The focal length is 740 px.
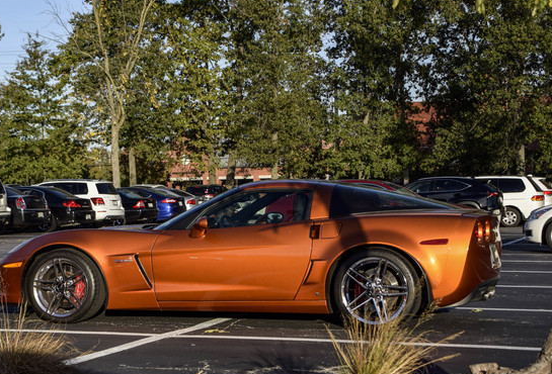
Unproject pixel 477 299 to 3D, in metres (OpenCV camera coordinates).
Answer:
(1.81, 1.02, 6.66)

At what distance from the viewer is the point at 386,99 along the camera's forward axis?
52.1 m

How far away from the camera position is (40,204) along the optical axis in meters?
23.3

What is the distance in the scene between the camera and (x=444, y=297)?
6.50 m

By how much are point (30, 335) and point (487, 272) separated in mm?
3964

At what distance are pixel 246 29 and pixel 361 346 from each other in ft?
157

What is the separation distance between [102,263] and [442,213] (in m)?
3.27

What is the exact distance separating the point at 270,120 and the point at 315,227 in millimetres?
39908

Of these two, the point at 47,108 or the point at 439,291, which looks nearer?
the point at 439,291

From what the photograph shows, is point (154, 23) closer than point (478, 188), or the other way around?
point (478, 188)

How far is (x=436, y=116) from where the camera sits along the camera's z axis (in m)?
52.7

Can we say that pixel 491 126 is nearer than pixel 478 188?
No

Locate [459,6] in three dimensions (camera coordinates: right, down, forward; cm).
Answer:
(1195, -1179, 4827)

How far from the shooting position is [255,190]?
724 cm

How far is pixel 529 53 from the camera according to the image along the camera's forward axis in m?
44.0

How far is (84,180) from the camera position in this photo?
2673 centimetres

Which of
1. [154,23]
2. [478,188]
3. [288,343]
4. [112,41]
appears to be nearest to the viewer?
[288,343]

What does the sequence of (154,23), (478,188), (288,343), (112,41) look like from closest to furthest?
(288,343), (478,188), (112,41), (154,23)

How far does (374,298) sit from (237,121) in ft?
140

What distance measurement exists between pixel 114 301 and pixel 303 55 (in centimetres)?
4267

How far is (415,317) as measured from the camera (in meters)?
7.19

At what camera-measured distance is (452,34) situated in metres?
51.3

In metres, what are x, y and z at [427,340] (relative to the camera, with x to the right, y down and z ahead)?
(1.29, 1.30, 6.28)
